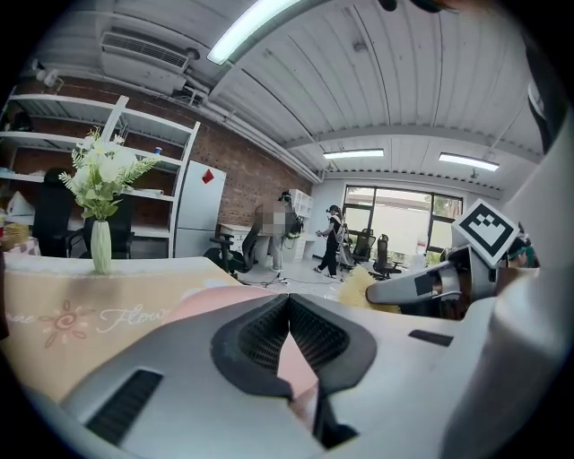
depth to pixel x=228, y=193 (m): 2.42
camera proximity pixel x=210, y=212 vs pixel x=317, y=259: pixel x=210, y=212
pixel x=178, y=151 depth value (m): 1.55
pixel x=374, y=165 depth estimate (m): 3.07
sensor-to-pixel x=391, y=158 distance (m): 2.49
